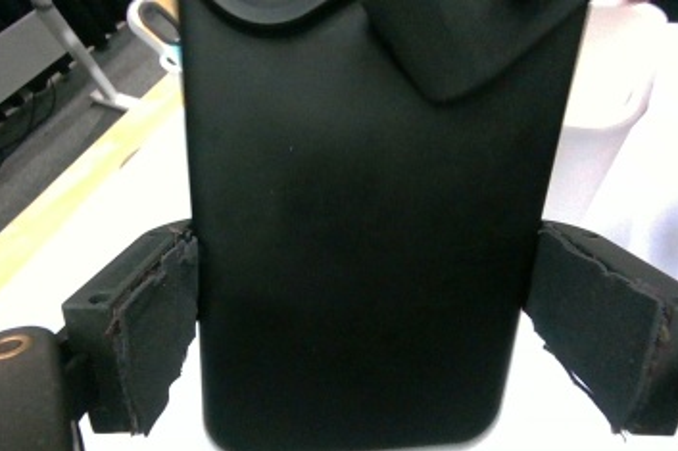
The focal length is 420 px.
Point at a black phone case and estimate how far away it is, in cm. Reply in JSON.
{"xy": [369, 183], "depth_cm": 7.8}
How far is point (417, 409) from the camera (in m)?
0.091
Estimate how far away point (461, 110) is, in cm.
7.2
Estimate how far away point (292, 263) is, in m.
0.082
